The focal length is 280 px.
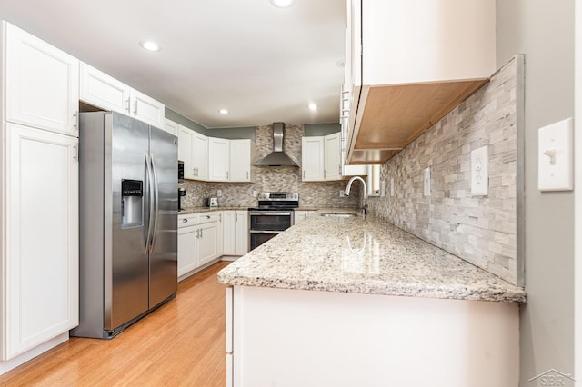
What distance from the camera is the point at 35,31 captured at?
220 cm

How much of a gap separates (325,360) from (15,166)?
2.11 meters

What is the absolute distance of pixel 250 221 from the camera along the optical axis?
464 centimetres

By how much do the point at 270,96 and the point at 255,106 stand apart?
1.56ft

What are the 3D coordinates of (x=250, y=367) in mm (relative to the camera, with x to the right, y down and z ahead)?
(-98, 421, 667)

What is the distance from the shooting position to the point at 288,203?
16.7ft

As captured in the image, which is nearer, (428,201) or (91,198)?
(428,201)

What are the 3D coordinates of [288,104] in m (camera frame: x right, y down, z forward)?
(-0.03, -1.27, 3.95)

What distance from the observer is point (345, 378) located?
625 millimetres

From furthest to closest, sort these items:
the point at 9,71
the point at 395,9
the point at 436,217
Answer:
the point at 9,71 > the point at 436,217 > the point at 395,9

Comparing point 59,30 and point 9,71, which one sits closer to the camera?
point 9,71

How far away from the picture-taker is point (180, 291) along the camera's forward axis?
10.6 feet

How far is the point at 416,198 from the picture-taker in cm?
130

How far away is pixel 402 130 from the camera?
47.1 inches

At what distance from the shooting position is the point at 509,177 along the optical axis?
1.92 feet

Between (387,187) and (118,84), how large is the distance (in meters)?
2.47

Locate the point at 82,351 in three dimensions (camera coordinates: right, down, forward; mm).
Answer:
(-1458, 1102, 1928)

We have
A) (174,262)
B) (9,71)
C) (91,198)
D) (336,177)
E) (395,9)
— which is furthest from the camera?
(336,177)

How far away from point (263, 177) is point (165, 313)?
3.06m

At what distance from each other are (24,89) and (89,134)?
18.0 inches

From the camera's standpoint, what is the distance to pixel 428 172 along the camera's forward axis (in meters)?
1.11

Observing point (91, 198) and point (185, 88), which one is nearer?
point (91, 198)

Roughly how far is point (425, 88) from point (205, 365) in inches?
76.3
